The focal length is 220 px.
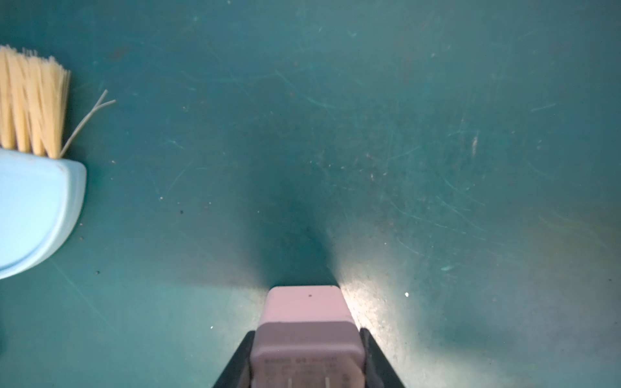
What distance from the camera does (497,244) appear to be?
112mm

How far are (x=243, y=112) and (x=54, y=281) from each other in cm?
13.0

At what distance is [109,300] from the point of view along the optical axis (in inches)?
4.56

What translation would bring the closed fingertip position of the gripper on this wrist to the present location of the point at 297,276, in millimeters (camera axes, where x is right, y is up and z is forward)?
(-5, 16, 19)

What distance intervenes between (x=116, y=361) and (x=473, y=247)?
8.03 inches

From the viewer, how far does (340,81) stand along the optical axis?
9.7cm

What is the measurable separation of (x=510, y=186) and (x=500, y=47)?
0.060 metres

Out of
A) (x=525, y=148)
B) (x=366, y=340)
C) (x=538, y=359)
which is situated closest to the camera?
(x=366, y=340)

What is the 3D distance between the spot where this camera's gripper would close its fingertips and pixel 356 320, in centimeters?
3.7

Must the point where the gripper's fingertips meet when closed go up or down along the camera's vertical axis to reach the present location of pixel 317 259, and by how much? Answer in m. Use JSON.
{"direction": "up", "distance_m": 0.025}

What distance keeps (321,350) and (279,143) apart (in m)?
0.080

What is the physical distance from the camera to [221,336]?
0.120m

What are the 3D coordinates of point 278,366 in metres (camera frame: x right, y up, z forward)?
(-0.009, -0.049, 0.071)

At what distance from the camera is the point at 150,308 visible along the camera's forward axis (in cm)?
11.7

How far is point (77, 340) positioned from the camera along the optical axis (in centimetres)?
12.0

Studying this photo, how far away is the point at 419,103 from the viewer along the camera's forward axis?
99 millimetres

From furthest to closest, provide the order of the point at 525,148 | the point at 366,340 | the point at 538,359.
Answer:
the point at 538,359 → the point at 525,148 → the point at 366,340

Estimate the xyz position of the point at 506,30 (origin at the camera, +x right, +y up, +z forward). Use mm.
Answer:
(86, 72, 94)

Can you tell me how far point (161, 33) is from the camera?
0.093 metres

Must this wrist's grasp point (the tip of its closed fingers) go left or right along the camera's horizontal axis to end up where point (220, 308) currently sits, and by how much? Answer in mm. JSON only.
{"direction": "left", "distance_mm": 47}

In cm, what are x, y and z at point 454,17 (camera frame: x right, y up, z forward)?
(6.3, 7.6, 9.3)

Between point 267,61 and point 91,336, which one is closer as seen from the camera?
point 267,61

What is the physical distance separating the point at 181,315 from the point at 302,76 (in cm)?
13.0

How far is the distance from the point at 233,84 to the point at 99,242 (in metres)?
0.100

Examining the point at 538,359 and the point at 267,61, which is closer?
the point at 267,61

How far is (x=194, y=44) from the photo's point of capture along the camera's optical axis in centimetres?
9.4

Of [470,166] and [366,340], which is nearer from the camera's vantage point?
[366,340]
